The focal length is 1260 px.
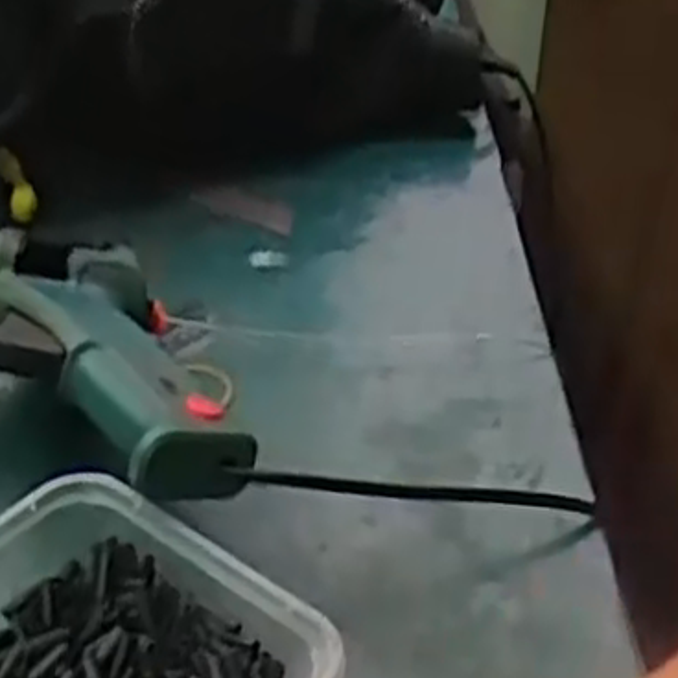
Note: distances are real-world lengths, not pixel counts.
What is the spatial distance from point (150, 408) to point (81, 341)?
4.0 cm

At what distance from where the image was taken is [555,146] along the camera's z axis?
1.003 m

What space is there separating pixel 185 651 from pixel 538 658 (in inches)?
4.17

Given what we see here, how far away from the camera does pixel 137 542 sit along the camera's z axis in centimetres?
37.1

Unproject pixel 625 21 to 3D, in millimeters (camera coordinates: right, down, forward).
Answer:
(181, -200, 822)

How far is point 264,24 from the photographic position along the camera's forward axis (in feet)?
1.767

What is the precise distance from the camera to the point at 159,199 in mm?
538

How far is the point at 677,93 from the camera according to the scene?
956mm

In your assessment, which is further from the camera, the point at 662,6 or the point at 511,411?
the point at 662,6

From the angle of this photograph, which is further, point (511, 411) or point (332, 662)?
point (511, 411)

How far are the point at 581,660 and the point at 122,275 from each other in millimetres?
208

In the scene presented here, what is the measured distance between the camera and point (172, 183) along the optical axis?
549 millimetres

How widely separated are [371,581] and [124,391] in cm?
9.9

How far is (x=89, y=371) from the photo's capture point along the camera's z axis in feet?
1.316

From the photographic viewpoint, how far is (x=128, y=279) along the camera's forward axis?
0.456 meters

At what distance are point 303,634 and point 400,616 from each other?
2.26 inches

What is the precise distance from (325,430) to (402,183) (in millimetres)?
137

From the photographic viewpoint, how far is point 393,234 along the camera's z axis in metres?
0.533

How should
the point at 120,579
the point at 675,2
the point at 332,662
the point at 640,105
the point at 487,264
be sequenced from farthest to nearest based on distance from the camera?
the point at 640,105
the point at 675,2
the point at 487,264
the point at 120,579
the point at 332,662

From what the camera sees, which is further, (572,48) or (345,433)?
(572,48)

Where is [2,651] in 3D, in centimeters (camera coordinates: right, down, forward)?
(-9.8, 9.1, 36.0)

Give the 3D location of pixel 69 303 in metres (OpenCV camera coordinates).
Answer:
(-0.091, -0.012, 0.427)

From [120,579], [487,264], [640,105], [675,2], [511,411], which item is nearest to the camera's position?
[120,579]
